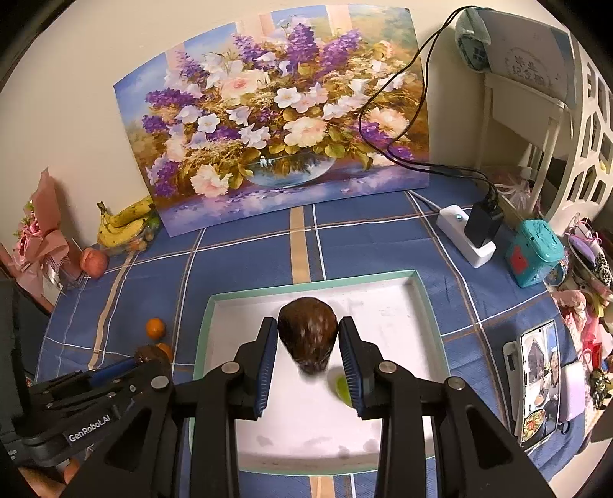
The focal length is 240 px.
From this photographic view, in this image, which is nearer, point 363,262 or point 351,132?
point 363,262

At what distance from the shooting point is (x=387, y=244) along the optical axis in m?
0.35

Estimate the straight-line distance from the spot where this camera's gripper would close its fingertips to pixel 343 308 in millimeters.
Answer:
174

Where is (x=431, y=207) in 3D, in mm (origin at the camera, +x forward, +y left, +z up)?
(387, -236, 104)

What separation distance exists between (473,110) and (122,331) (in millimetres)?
868

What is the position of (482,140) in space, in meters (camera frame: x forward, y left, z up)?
(0.384, -0.422, 0.292)

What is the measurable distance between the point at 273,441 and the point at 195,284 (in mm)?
271

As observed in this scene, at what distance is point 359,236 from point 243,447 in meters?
0.34

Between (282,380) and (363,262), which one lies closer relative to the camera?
(282,380)

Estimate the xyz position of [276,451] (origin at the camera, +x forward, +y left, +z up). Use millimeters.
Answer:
(195, 32, -206)

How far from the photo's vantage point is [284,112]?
0.33 meters

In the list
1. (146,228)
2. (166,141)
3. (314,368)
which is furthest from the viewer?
(146,228)

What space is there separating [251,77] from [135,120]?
242mm

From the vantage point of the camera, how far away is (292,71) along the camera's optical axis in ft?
0.94

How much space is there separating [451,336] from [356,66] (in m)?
0.43

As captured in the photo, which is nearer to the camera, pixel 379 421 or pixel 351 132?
pixel 379 421

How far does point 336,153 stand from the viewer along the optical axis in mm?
382

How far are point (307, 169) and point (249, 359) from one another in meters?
0.38

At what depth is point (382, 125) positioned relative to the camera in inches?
13.68

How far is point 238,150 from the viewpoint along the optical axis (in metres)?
0.37

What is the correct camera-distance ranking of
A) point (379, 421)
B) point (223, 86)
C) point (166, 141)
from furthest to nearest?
point (166, 141) > point (223, 86) > point (379, 421)

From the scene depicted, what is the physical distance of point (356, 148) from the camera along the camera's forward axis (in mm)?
375

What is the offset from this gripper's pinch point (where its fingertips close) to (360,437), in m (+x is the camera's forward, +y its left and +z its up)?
(0.063, -0.057, -0.147)

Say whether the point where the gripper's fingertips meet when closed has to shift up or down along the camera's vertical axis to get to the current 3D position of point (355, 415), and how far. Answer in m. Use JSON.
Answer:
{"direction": "down", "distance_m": 0.126}

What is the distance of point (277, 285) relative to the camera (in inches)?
12.99

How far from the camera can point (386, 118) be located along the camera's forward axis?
33.9cm

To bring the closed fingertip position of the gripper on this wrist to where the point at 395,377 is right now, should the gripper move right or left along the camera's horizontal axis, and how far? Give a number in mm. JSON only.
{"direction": "right", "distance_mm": 29}
